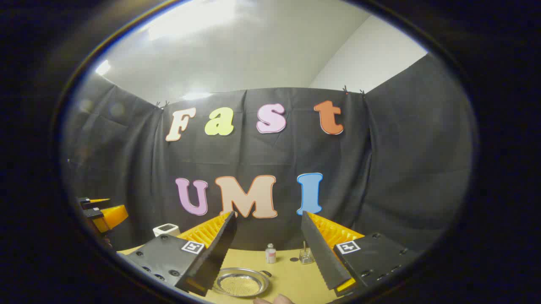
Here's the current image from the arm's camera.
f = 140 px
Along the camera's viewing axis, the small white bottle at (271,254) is 57cm out.
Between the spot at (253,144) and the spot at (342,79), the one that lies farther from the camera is the spot at (342,79).
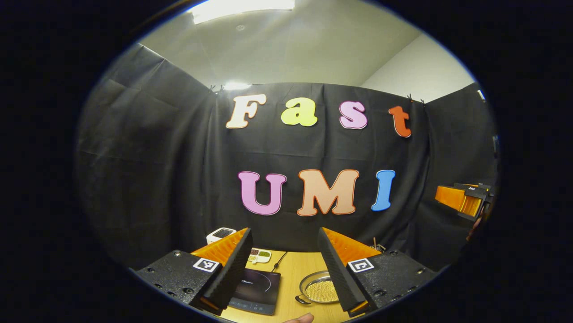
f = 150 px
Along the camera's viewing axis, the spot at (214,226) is 82cm out.
